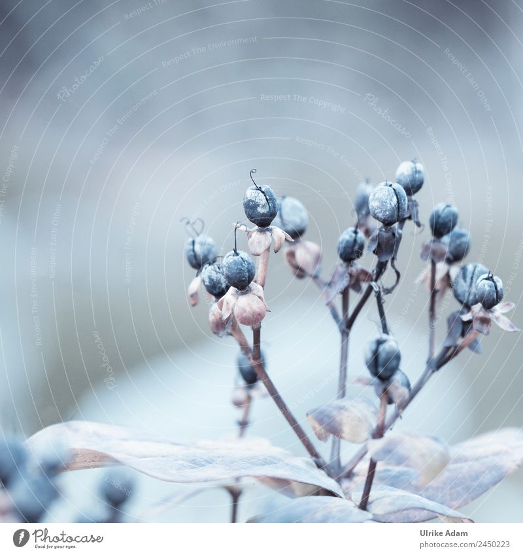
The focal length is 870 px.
Question: The seed pod at pixel column 260, row 204 and the dark blue seed capsule at pixel column 33, row 496: which one is nearer to the camera? Return JSON.
Answer: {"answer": "seed pod"}

Question: I'd like to know the width of the seed pod at pixel column 260, row 204. Give it in centimetres. Return JSON.
Answer: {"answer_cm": 0.7}

Question: longest dimension the thin brown stem at pixel column 341, row 373
Give it in centimetres. Return JSON.
Answer: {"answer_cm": 4.2}

Question: Guess the length of the dried leaf at pixel column 179, row 457. Give it in centimetres. Return JSON.
Answer: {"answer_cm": 7.1}

Question: Give me a length estimate for the seed pod at pixel column 260, row 204. Give it in centimetres. Return JSON.
Answer: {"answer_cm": 1.2}

Question: distance from camera to the dried leaf at pixel column 179, row 457? Give it in centimetres. Return JSON.
Answer: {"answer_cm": 19.8}

